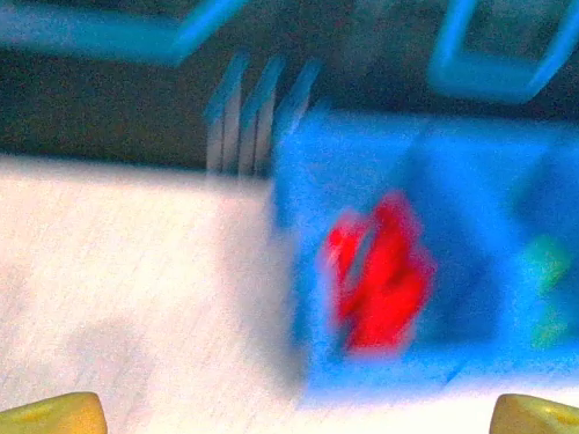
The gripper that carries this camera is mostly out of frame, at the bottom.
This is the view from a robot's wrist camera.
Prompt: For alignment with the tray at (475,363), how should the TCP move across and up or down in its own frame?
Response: Right: 12.9 centimetres, then down: 14.4 centimetres.

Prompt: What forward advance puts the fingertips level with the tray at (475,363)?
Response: Approximately 18.6 centimetres.

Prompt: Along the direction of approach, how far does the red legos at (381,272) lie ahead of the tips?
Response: Approximately 29.2 centimetres.

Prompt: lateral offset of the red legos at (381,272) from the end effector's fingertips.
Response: Right: 7.7 centimetres.

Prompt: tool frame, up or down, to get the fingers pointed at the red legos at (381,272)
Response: Down.

